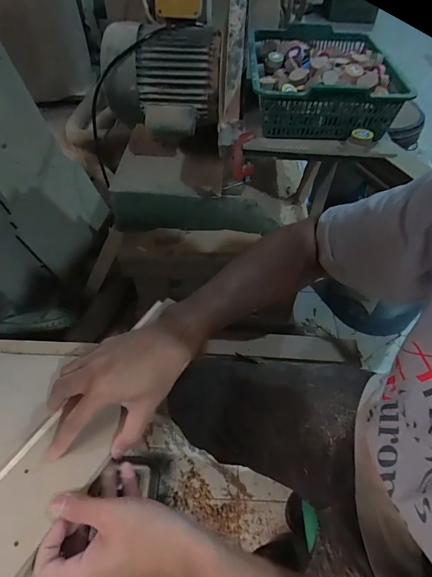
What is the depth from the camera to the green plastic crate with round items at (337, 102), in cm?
60.3
